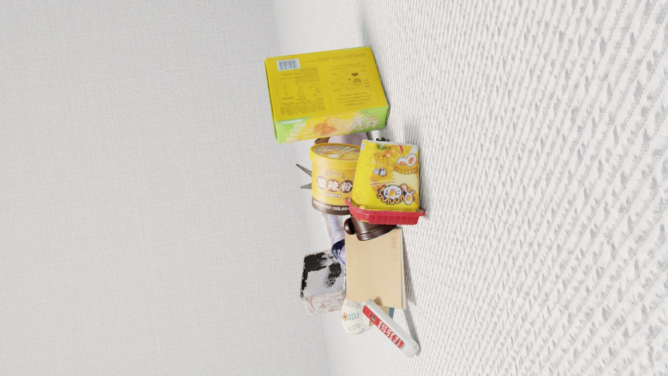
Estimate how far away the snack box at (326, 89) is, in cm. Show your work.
Opposite edges: (269, 101), (383, 86)
True size: about 21.5 cm
Size in the image = sqrt((383 - 269)^2 + (101 - 86)^2) = 115 px
Focal length: about 480 px
Distance = focal length * true size / size in the image = 480 * 21.5 / 115 = 89.7 cm
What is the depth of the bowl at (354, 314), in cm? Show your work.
Opposite edges: (356, 301), (356, 334)
True size: about 8.5 cm
Size in the image = 334 - 301 = 33 px
Distance = focal length * true size / size in the image = 480 * 8.5 / 33 = 123.6 cm
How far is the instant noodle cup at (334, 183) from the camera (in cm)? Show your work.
Opposite edges: (334, 143), (334, 215)
True size: about 13.7 cm
Size in the image = 215 - 143 = 72 px
Distance = focal length * true size / size in the image = 480 * 13.7 / 72 = 91.3 cm
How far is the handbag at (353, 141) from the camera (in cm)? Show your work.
Opposite edges: (332, 136), (342, 225)
True size: about 19.6 cm
Size in the image = sqrt((342 - 332)^2 + (225 - 136)^2) = 90 px
Distance = focal length * true size / size in the image = 480 * 19.6 / 90 = 104.5 cm
